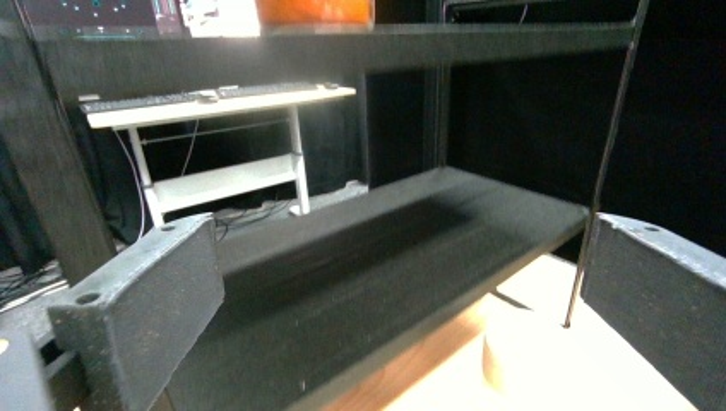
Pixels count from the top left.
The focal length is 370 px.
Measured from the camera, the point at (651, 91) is 965mm away.
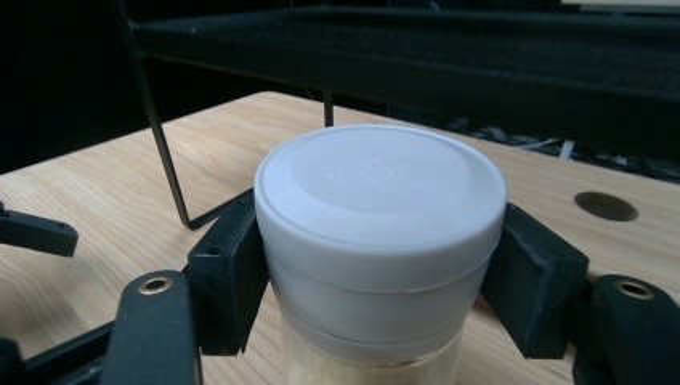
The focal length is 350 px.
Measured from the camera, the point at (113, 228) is 182mm away.
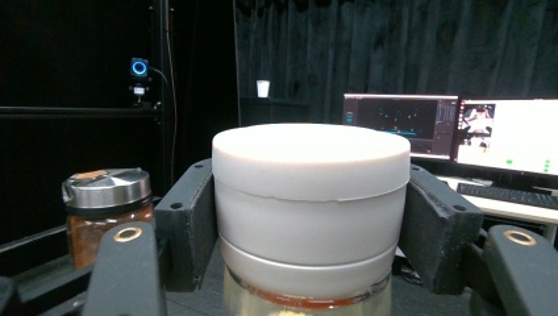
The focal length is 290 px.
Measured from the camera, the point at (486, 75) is 1561mm away.
